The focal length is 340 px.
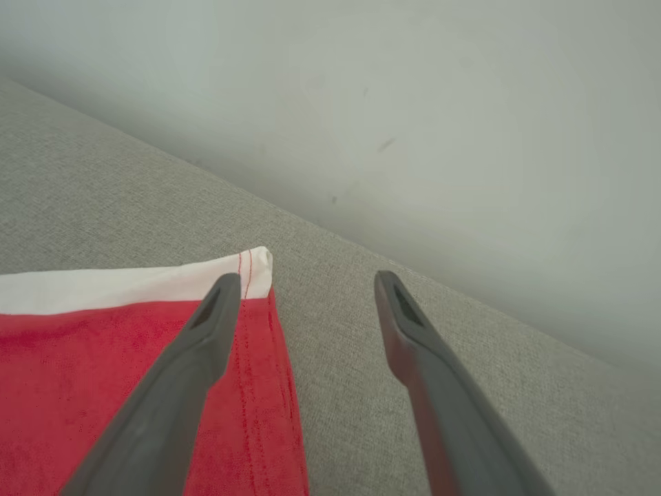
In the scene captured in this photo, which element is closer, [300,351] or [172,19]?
[300,351]

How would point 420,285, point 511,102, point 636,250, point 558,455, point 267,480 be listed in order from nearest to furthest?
point 267,480, point 558,455, point 420,285, point 511,102, point 636,250

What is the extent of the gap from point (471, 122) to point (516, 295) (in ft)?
0.632

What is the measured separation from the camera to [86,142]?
0.766 ft

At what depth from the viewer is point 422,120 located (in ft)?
0.930

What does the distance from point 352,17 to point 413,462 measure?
11.30 inches

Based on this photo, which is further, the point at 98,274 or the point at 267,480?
the point at 98,274

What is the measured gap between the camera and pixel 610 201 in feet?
0.875

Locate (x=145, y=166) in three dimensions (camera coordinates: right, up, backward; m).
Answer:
(-0.127, 0.056, -0.229)

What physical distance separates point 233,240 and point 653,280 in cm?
36.0

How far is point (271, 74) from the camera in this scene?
0.308m

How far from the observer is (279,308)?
0.179m

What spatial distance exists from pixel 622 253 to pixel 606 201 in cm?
5.9

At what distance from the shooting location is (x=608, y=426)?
17.2 cm

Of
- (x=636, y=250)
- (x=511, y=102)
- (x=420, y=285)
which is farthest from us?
(x=636, y=250)

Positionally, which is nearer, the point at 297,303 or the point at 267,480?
the point at 267,480

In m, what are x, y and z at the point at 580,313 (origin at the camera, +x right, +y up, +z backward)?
(0.257, -0.067, -0.342)

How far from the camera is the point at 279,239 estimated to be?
0.694ft

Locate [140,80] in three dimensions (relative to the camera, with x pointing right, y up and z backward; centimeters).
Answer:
(-20.6, 18.2, -36.6)

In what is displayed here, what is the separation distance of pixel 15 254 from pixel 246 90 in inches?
9.38

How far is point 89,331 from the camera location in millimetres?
145

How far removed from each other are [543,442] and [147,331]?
0.658ft

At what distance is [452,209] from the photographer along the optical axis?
32.6cm
